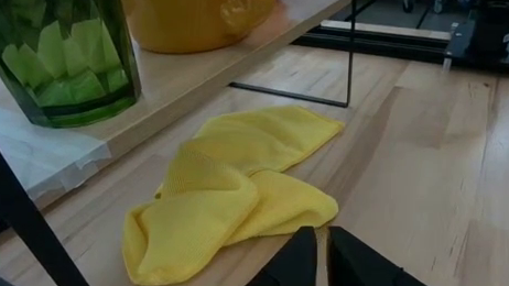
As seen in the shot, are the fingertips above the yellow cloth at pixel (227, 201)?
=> No.
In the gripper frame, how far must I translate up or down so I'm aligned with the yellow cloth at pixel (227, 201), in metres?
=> It's 0.056 m down in the gripper's frame.
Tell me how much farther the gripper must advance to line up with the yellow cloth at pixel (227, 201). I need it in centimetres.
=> Roughly 17.0 cm.
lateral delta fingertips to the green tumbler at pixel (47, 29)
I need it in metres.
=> From here, 0.122 m to the left.
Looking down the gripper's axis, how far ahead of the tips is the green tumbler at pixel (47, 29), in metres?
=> Approx. 0.078 m.
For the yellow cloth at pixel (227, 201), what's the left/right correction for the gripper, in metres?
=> Best guess: 0.065 m to the left.
